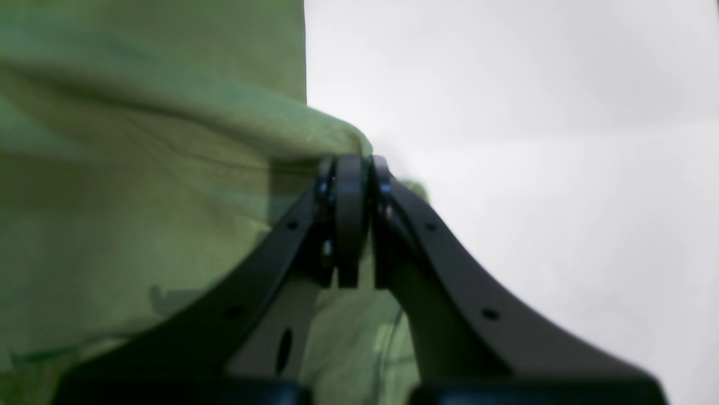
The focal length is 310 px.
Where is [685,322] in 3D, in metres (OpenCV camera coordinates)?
(0.259, 0.095, 0.241)

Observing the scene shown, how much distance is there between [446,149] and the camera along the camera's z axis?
0.178 m

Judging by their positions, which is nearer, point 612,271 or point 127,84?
point 127,84

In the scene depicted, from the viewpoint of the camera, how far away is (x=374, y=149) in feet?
0.557

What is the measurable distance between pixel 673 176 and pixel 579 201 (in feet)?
0.251

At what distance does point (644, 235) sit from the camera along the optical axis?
21.6 centimetres

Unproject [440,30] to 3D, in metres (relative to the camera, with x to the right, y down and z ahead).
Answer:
(0.043, -0.093, 0.165)

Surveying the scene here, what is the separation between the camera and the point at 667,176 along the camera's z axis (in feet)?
0.689

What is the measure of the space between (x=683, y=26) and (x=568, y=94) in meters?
0.093

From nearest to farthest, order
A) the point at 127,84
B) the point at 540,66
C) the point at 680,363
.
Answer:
the point at 127,84 < the point at 540,66 < the point at 680,363

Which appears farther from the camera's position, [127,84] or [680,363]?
[680,363]

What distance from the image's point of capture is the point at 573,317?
0.713 ft

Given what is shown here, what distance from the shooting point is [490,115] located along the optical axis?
7.03 inches

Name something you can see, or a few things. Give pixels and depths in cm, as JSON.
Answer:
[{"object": "table", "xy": [534, 225], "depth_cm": 19.8}]

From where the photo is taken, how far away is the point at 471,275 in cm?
6.7

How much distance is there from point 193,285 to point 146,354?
0.113 m

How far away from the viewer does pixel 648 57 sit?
190 mm

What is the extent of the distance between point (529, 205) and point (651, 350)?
174 mm
